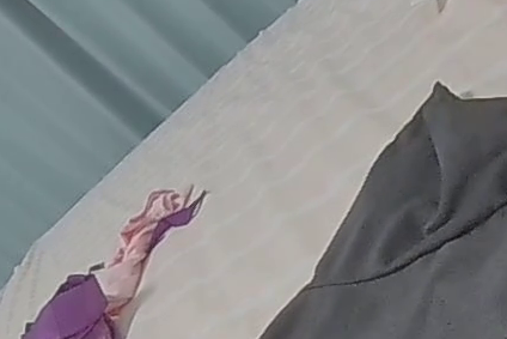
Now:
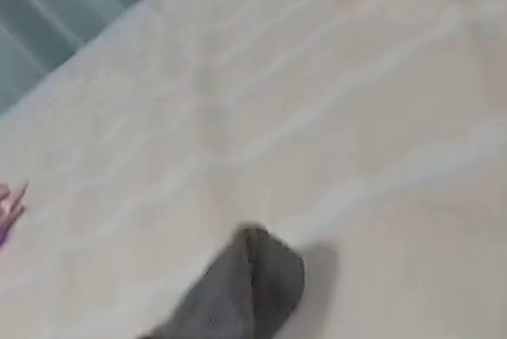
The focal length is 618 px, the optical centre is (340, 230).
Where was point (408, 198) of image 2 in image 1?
[491, 83]
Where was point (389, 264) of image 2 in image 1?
hidden
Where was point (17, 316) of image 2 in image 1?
[240, 231]
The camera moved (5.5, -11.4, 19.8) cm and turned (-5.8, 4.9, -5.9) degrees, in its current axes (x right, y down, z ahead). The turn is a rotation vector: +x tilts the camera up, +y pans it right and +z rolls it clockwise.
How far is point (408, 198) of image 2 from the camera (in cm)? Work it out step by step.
In image 1: (491, 83)
Lens distortion: small
Corrected for the turn = (491, 83) rotated by (5.8, -4.9, 5.9) degrees = (457, 32)
Disparity in y = 32 - 198 = -166 px
Pixels from centre = 32 - 230 = -198 px
Depth = (focal length * move down - pixels from centre * move ahead) / disparity = (618 * (-11.4) - (-198) * 19.8) / (-166) = (-7045.2 - (-3920.4)) / (-166) = -3124.8 / (-166) = 18.8 cm
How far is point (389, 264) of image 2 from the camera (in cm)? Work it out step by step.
In image 1: hidden, so can't triangulate
Estimated depth: about 16.5 cm
